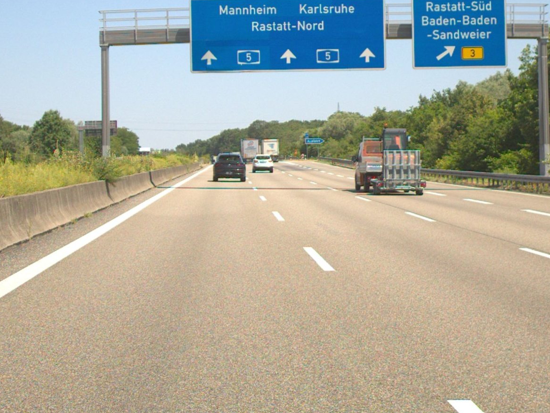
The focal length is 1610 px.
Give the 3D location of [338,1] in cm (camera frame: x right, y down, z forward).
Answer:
(300, -967, 7641)

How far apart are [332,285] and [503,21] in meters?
58.8

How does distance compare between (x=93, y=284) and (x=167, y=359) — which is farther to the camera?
(x=93, y=284)

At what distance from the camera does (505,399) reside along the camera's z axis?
1040 cm

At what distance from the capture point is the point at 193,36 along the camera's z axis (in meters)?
76.7

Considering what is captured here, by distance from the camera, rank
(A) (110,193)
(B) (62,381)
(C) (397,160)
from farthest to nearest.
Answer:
(C) (397,160) > (A) (110,193) > (B) (62,381)

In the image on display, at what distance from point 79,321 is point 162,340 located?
5.55 ft

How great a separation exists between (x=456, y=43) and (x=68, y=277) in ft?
191

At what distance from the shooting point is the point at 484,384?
10992mm

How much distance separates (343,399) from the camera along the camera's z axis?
406 inches

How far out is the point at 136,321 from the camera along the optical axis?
49.5 ft

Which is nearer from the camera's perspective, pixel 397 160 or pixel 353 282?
pixel 353 282

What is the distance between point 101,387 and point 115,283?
28.2ft

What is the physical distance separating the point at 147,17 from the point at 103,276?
58.0m

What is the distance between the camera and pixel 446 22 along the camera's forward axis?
76483 millimetres

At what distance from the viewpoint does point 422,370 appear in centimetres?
1174

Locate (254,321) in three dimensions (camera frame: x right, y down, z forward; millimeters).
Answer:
(-193, 1072, 15137)

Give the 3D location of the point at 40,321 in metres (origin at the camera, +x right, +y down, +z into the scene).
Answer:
(-2.16, 1.05, 14.88)

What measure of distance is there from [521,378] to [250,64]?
2582 inches

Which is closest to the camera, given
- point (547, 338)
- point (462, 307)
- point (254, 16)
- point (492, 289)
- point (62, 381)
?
point (62, 381)

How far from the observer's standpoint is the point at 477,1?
251 ft

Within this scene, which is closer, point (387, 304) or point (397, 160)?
point (387, 304)

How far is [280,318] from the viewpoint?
50.7 ft
